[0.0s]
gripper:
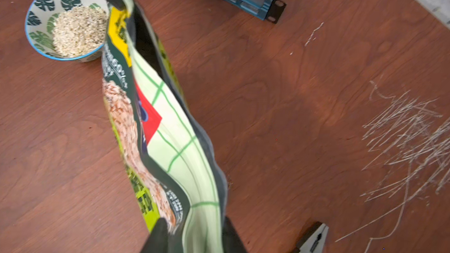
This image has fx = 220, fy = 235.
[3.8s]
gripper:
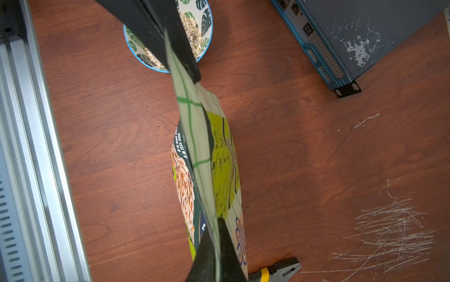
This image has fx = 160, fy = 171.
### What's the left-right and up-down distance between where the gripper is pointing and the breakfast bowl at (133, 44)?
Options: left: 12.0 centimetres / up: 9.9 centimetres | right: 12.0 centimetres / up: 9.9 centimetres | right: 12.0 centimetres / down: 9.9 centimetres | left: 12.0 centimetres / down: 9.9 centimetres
left: 12.0 centimetres / up: 9.9 centimetres

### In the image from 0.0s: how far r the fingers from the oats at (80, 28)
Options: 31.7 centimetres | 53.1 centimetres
31.7 centimetres

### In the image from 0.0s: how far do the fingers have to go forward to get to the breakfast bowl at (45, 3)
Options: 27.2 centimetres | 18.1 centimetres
27.2 centimetres

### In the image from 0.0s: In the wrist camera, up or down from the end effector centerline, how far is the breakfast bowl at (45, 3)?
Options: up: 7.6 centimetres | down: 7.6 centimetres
up: 7.6 centimetres

